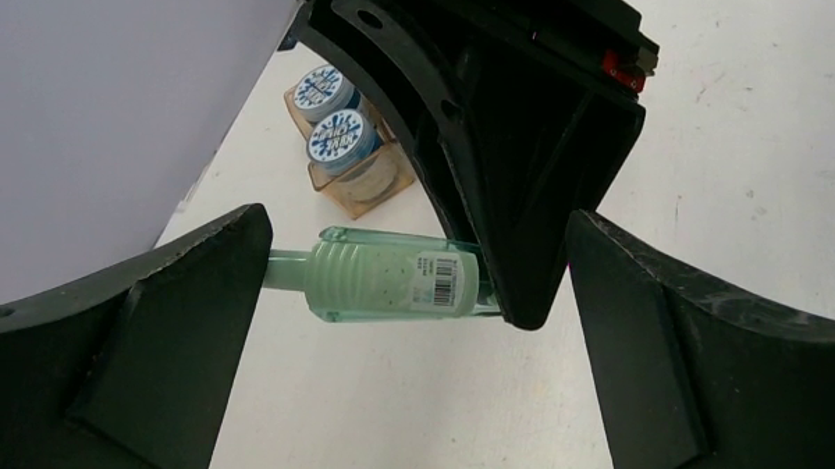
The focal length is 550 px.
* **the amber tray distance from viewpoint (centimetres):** 49.3
